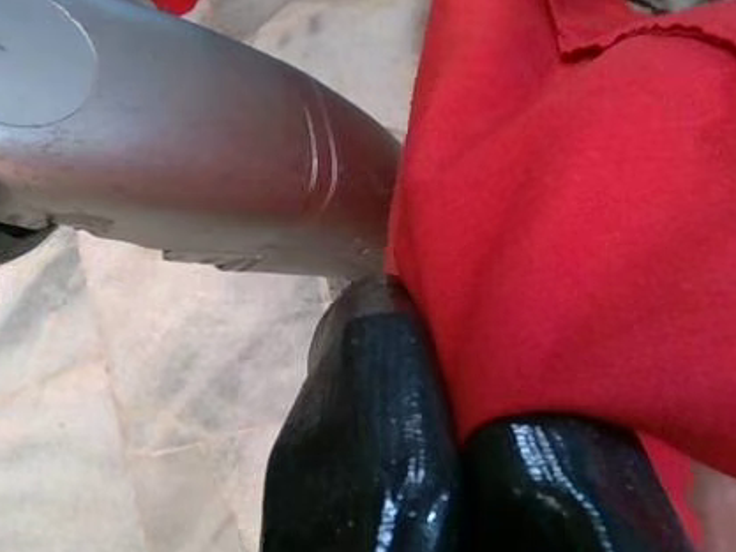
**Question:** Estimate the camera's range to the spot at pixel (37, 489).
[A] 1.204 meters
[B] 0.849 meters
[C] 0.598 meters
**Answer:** B

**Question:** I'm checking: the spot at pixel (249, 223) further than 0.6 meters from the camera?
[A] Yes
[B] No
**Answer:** B

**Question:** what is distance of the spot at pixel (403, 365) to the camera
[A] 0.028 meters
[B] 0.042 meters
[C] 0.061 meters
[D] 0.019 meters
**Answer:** C

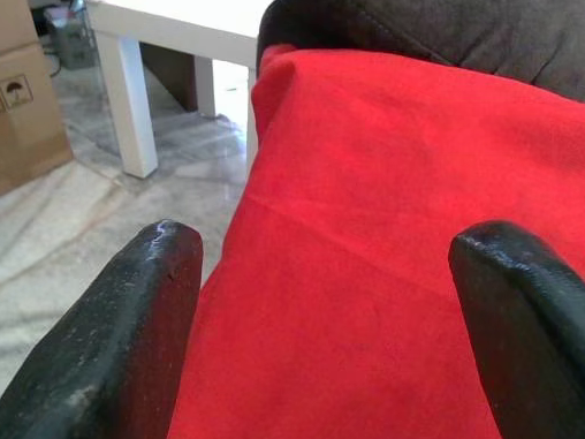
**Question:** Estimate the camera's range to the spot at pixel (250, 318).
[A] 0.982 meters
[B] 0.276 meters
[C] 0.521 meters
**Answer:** B

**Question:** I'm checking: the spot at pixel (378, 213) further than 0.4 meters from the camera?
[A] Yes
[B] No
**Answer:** B

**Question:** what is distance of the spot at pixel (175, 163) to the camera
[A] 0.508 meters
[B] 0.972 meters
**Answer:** B

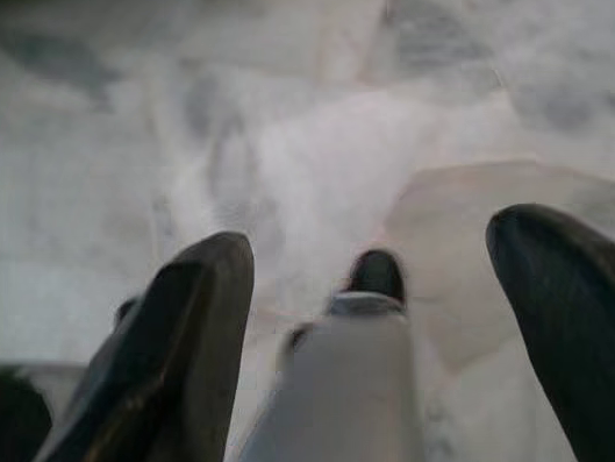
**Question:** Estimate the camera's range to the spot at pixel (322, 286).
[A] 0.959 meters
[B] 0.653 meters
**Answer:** B

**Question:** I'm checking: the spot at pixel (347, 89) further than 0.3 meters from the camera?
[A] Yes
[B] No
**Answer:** A

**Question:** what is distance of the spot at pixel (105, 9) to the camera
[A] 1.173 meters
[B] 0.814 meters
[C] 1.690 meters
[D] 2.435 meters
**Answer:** B

